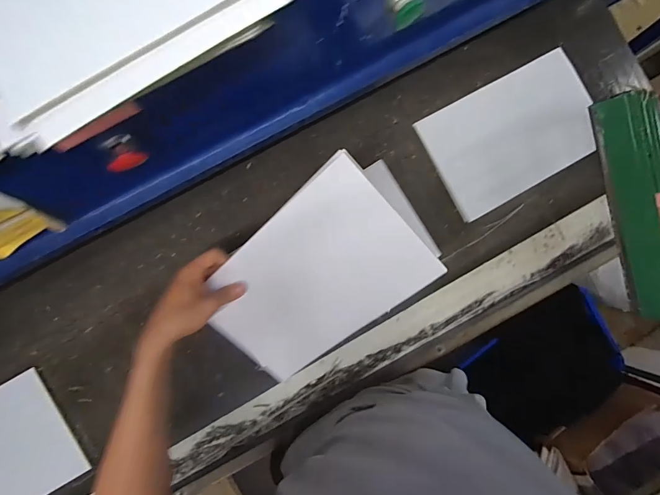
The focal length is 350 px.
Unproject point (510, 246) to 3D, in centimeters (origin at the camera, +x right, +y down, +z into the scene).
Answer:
(32.4, -0.2, 62.8)

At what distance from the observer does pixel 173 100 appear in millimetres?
358

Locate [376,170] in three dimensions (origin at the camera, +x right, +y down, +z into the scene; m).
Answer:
(0.080, -0.132, 0.600)

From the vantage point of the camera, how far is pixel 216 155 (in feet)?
1.563

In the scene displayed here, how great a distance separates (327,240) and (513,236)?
1.219 feet

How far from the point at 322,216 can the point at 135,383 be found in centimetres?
28.4

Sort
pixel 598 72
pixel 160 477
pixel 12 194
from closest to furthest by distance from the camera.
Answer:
pixel 12 194, pixel 160 477, pixel 598 72

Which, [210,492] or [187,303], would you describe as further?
[210,492]

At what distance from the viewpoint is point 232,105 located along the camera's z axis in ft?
1.429

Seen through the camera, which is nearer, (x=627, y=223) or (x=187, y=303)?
(x=627, y=223)

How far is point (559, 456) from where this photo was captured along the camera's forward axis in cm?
116.4

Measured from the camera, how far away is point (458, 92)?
61.9cm

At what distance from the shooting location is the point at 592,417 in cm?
127.4

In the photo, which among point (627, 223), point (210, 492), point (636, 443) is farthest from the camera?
point (210, 492)

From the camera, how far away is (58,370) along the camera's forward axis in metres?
0.580

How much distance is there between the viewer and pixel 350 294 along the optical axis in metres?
0.472

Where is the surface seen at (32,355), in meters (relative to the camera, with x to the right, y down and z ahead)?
(-0.491, 0.179, 0.578)

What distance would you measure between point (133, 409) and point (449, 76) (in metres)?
0.677

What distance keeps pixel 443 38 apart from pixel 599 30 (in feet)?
1.262

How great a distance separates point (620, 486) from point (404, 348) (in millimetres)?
1157

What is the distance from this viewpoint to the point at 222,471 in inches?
24.63

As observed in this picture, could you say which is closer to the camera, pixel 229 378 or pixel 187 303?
pixel 187 303

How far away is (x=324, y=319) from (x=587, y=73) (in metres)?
0.679
